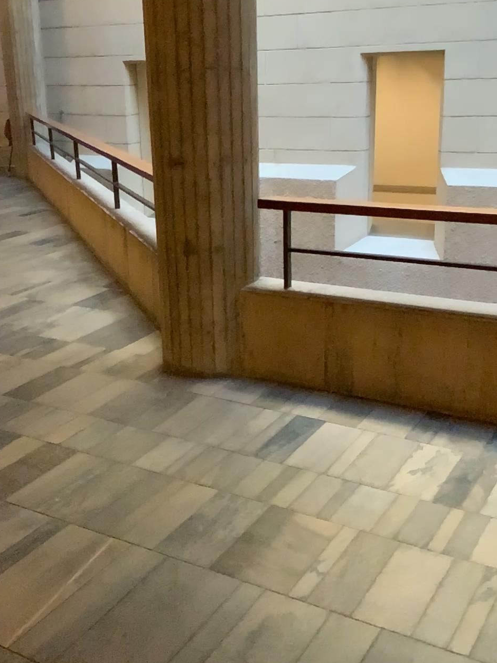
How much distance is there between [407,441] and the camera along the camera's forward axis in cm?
363

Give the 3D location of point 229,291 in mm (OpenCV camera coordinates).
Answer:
(-96, -203, 4207)

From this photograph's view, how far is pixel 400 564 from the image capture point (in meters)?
2.78

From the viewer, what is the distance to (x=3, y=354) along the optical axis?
4.69 meters

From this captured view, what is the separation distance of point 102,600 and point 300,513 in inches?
32.2

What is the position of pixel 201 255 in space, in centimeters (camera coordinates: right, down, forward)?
(-23, -37, 413)

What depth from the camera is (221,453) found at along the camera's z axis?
11.6 ft

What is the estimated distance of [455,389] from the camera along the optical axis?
12.6 feet

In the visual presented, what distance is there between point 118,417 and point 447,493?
1522 millimetres

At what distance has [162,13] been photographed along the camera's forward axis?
3.82m

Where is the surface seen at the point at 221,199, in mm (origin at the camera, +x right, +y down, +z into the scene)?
(-130, -635, 4046)

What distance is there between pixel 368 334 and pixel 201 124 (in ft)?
4.14

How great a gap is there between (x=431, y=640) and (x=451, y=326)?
1681mm

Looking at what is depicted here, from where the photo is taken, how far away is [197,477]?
3353 mm

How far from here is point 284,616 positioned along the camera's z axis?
8.31ft

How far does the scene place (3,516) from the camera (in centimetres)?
307

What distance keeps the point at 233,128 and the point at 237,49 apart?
364 millimetres
